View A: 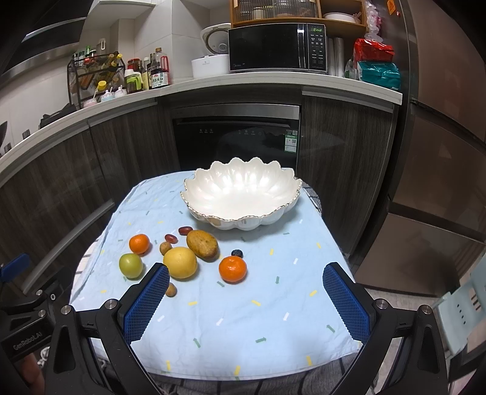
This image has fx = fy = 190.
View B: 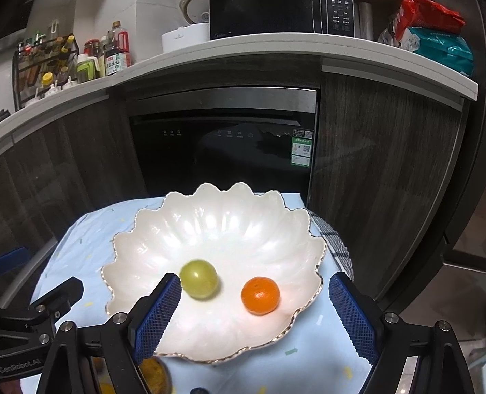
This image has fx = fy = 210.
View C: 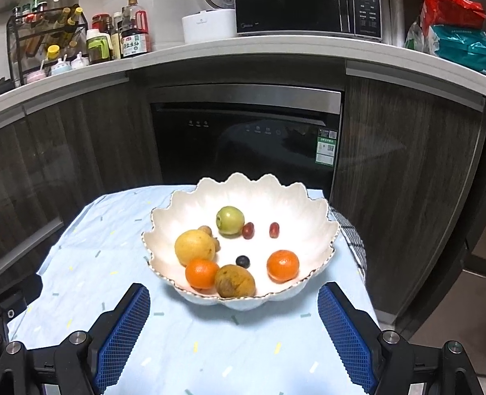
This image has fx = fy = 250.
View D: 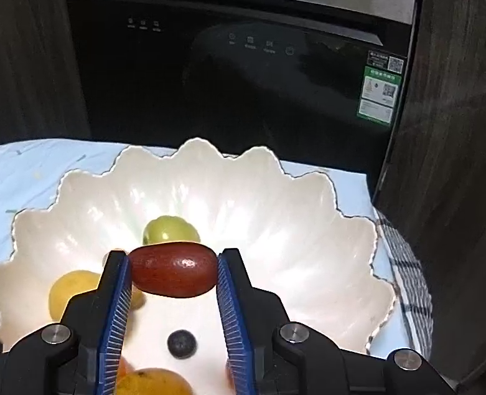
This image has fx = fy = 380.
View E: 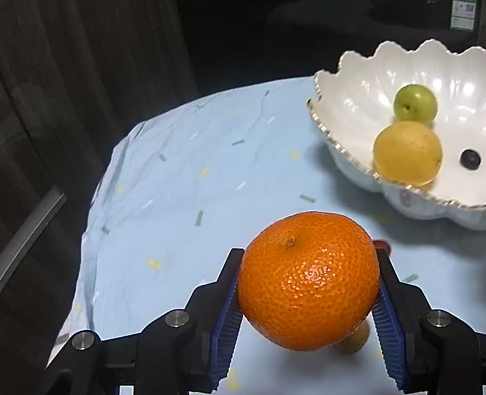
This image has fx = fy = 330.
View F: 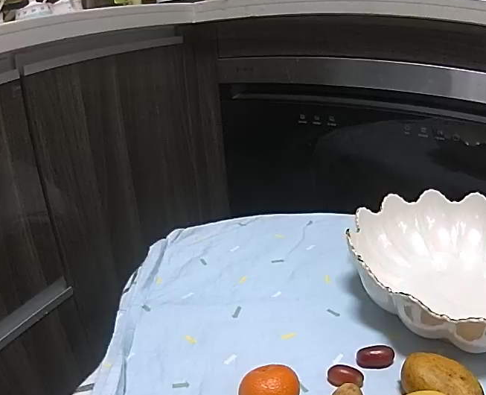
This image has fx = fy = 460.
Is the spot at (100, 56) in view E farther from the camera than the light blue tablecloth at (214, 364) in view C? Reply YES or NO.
YES
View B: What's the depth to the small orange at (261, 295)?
20.8 cm
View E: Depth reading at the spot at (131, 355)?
7.5 cm
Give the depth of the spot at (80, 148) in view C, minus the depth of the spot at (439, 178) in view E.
35.2 cm
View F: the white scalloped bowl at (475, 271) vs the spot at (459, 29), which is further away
the spot at (459, 29)
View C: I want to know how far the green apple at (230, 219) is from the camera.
40.1 cm
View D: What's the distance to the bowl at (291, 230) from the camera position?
32.5 cm
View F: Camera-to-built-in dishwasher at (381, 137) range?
75.2 cm
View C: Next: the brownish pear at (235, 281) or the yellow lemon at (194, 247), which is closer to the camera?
the brownish pear
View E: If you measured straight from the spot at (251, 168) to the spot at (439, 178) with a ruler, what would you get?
18.2 cm
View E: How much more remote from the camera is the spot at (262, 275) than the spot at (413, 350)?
2.8 cm
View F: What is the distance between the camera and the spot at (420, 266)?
50.7 cm
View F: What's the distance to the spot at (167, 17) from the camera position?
76.3 cm
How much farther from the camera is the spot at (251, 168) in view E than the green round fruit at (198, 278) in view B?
9.9 cm
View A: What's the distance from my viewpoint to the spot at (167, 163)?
89.1 cm
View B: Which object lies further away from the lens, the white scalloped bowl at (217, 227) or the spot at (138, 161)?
the spot at (138, 161)
